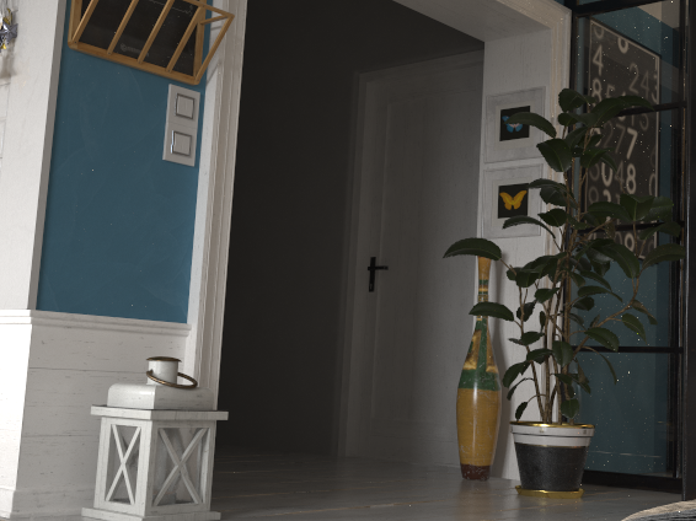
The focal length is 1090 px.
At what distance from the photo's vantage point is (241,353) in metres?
7.05

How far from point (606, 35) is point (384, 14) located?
1669 millimetres

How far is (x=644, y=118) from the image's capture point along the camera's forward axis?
5090 millimetres

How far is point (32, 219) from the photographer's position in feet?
10.9

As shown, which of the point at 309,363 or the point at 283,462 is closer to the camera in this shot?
the point at 283,462

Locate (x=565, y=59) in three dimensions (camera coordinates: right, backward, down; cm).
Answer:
(109, -539, -102)

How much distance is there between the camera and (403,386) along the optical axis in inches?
246

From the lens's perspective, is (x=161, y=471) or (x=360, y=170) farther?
(x=360, y=170)

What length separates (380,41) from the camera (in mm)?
6525

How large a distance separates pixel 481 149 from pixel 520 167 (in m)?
0.29

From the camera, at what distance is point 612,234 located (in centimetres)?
486

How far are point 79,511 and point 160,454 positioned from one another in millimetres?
343

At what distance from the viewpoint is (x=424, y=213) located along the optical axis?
6.28 metres

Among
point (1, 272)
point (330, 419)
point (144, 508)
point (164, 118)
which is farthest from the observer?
point (330, 419)

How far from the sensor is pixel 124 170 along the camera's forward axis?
3.56 meters

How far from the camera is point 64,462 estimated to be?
133 inches

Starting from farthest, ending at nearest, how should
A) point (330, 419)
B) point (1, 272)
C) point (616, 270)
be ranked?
1. point (330, 419)
2. point (616, 270)
3. point (1, 272)

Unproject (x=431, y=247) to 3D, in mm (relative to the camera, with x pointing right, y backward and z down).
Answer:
(476, -6219, -74)

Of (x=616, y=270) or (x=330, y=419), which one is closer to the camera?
(x=616, y=270)

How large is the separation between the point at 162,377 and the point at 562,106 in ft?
8.17

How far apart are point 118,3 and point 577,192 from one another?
261cm

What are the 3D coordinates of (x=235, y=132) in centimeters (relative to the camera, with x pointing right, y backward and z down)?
(-39, -385, -45)

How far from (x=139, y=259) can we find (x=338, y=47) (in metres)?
3.50
